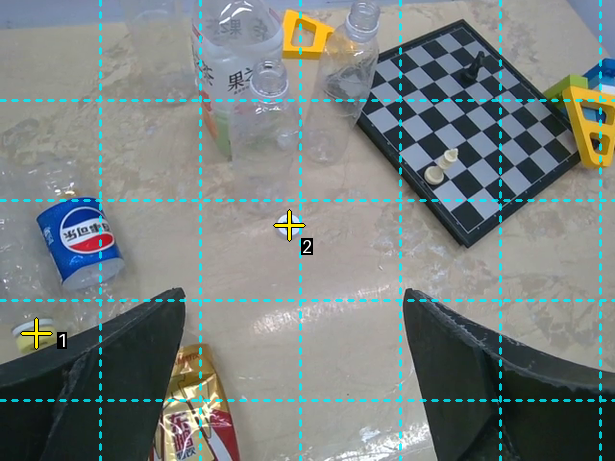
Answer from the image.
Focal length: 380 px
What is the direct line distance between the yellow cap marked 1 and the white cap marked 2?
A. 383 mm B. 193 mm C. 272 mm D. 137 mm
C
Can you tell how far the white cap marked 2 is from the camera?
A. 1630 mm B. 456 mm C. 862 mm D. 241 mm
B
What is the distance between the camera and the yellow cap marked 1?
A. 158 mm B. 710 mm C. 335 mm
C
